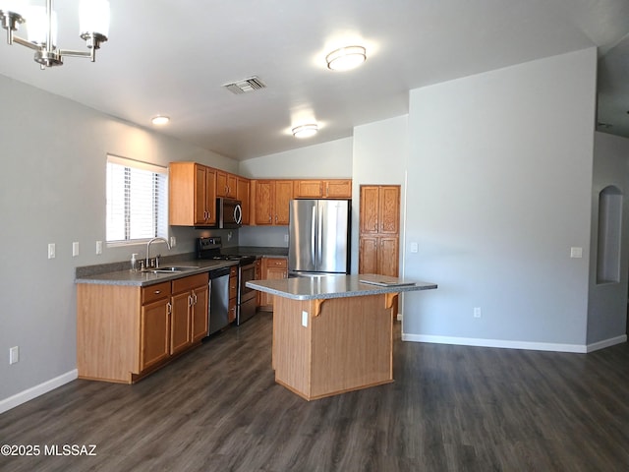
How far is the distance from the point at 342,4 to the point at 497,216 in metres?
3.03

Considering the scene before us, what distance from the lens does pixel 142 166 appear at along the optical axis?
4352 millimetres

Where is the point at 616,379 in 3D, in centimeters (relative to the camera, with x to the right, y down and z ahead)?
(278, 132, 367)

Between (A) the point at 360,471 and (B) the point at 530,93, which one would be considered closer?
(A) the point at 360,471

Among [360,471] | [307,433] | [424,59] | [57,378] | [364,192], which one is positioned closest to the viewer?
[360,471]

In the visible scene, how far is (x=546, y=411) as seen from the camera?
2.98 metres

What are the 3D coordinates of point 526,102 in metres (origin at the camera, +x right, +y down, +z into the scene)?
(2.37, -1.49, 4.46)

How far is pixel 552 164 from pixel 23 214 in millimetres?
5037

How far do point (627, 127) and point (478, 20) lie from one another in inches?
202

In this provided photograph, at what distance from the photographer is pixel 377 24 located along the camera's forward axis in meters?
2.95

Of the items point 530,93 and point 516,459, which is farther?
point 530,93

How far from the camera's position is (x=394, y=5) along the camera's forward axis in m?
2.73

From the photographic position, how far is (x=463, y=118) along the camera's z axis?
182 inches

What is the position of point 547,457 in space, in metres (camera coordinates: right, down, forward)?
(1.39, 1.32, 2.38)

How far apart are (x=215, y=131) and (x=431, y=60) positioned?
2638 mm

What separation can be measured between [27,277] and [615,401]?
15.3ft

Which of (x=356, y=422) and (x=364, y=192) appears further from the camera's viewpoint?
(x=364, y=192)

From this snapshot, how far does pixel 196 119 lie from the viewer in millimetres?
4371

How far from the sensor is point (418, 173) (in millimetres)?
4773

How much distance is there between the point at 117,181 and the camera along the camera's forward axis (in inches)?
158

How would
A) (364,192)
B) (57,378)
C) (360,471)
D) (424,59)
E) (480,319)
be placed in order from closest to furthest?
(360,471) → (57,378) → (424,59) → (480,319) → (364,192)

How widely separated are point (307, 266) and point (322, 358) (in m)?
2.84

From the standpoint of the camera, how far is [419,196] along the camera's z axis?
4777mm
